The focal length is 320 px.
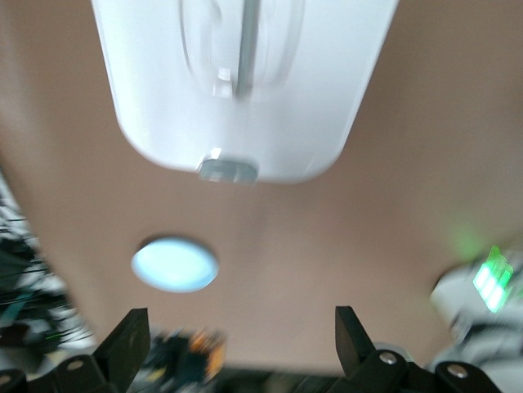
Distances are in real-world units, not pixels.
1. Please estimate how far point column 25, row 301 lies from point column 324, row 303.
about 79.5 cm
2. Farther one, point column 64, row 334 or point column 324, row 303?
point column 64, row 334
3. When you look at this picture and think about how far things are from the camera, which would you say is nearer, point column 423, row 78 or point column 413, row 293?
point column 423, row 78
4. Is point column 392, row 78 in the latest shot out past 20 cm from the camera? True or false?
true
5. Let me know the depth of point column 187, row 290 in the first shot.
about 76.9 cm
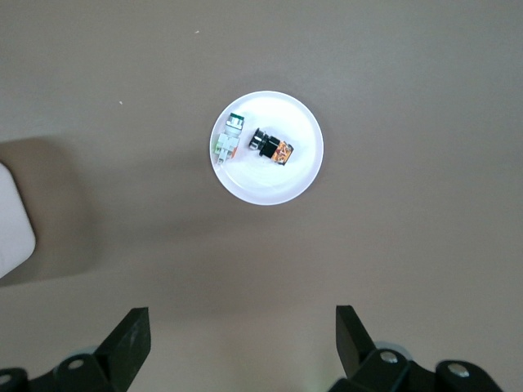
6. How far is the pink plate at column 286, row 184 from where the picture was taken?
about 54.6 cm
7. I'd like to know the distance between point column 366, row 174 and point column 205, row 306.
about 38.8 cm
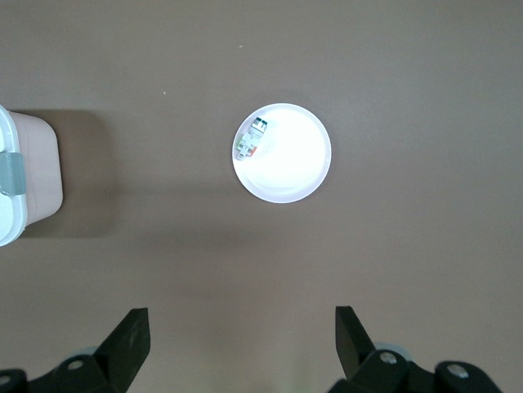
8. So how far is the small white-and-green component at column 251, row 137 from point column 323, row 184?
about 16.6 cm
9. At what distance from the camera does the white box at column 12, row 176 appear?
about 47.6 cm
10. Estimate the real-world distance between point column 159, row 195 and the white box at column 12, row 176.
about 23.6 cm
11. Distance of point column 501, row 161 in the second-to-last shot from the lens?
about 53.5 cm
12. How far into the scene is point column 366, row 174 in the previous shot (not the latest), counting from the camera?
about 54.4 cm
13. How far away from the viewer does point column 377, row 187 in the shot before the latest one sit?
about 54.8 cm
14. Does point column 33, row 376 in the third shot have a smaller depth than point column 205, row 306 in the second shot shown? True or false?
false
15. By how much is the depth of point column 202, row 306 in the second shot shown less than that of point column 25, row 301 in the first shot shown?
22.5 cm
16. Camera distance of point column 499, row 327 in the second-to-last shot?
about 61.2 cm
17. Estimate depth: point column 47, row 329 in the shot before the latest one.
about 62.5 cm
